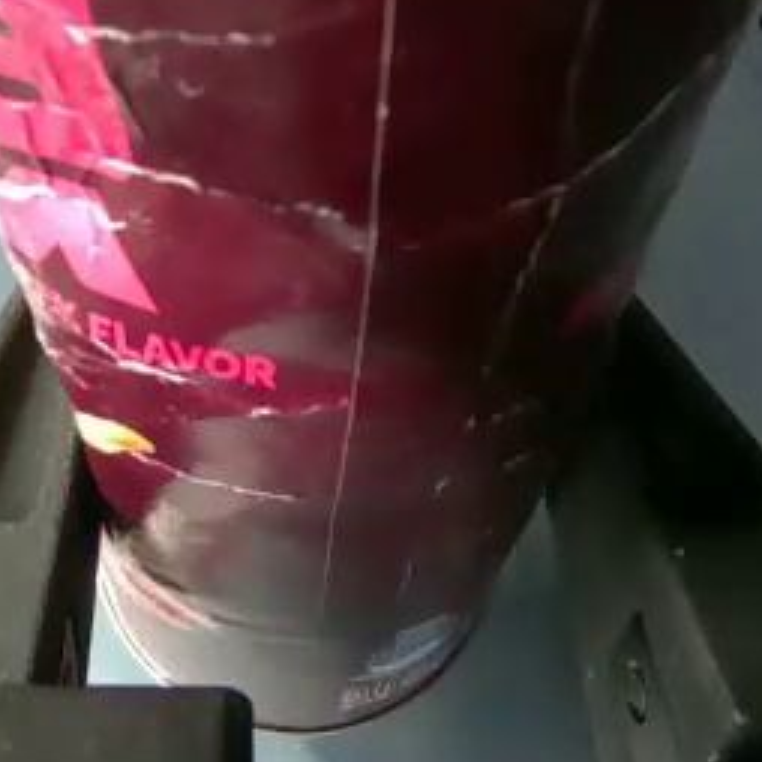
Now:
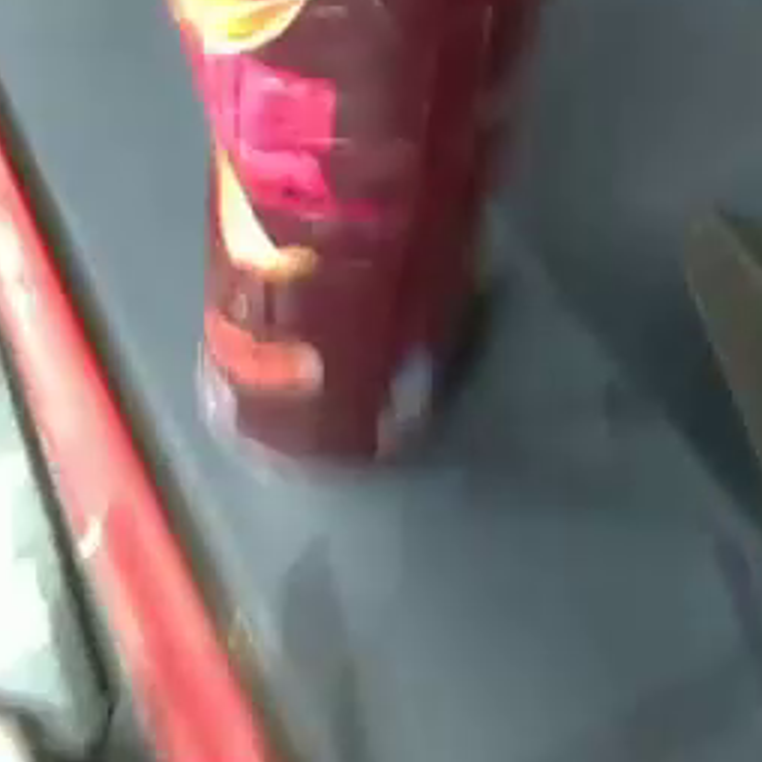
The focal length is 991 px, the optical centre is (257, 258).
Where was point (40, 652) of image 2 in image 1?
hidden
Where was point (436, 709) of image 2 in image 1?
out of view
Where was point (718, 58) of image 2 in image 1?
out of view
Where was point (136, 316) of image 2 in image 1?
hidden
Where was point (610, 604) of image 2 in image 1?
out of view
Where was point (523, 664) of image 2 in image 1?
out of view
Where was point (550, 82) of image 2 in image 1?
hidden
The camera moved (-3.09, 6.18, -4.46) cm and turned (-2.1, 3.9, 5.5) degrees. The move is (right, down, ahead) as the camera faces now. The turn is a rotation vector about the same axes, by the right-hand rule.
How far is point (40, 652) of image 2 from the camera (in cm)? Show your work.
Match in image 1: hidden, so can't triangulate
Depth by eye ≈ 101.6 cm
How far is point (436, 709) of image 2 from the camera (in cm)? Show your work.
Match in image 1: out of view, so can't triangulate
Depth by eye ≈ 23.5 cm
